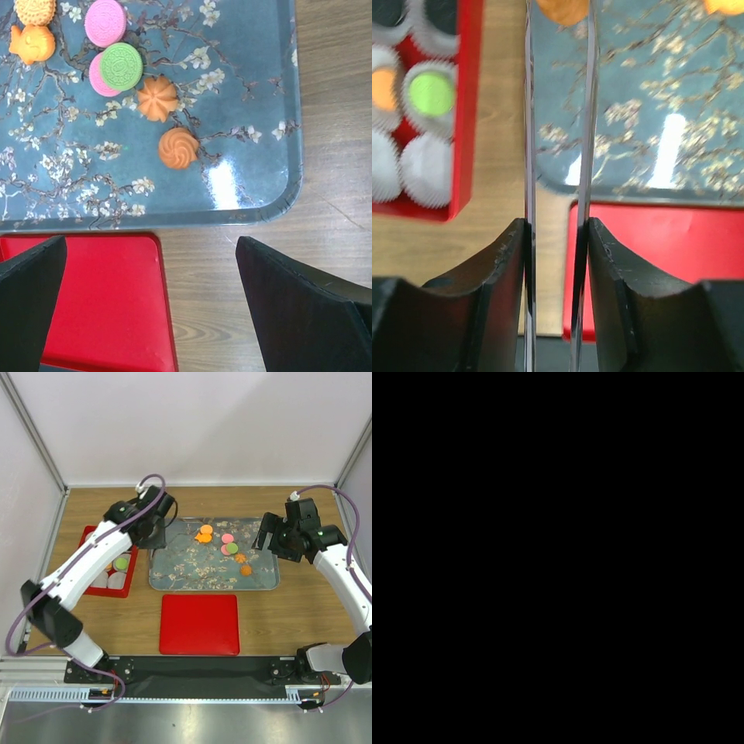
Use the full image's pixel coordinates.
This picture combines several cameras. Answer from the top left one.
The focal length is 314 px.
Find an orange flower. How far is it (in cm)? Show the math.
Location: (156, 98)
Edge pixels: (158, 77), (158, 120)
Span in pixels = 120 - 77 = 43 px
Actual span ≈ 4.1 cm
Depth = focal length × actual span / span in pixels = 314 × 4.1 / 43 = 29.9 cm
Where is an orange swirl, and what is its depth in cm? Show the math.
Location: (178, 148)
Edge pixels: (178, 127), (178, 169)
Span in pixels = 169 - 127 = 42 px
Actual span ≈ 4.1 cm
Depth = focal length × actual span / span in pixels = 314 × 4.1 / 42 = 30.7 cm
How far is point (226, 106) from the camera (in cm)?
29.2
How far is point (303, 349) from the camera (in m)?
0.089
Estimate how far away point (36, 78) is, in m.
0.356
